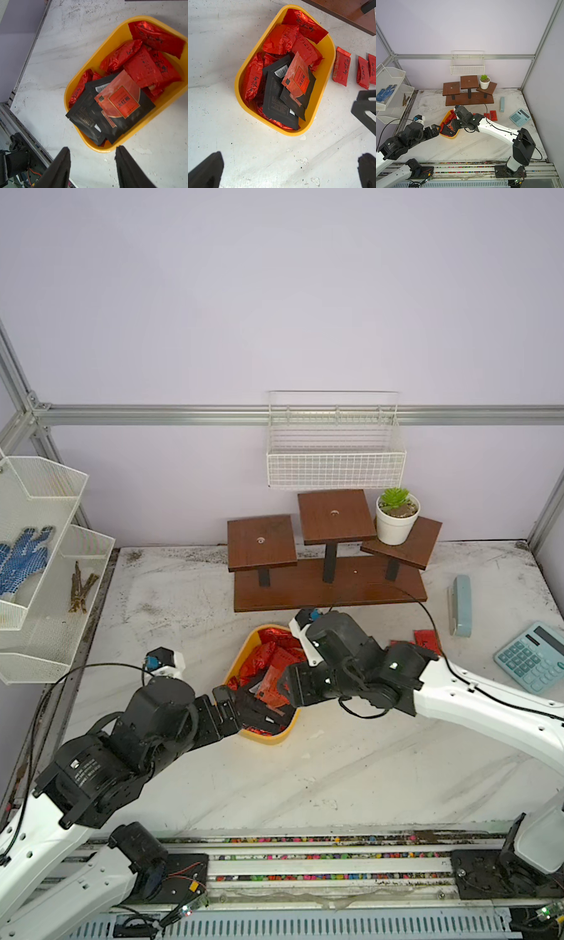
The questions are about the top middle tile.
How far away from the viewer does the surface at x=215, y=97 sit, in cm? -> 27.3 centimetres.
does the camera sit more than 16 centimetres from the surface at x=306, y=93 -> Yes
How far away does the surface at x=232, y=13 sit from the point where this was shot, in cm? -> Close to 30.2 centimetres.
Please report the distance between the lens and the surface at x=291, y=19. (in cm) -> Somewhere near 31.1 centimetres.
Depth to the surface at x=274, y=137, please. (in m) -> I'd estimate 0.312 metres.
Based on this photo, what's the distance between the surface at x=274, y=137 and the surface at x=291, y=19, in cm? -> About 24.8 centimetres.
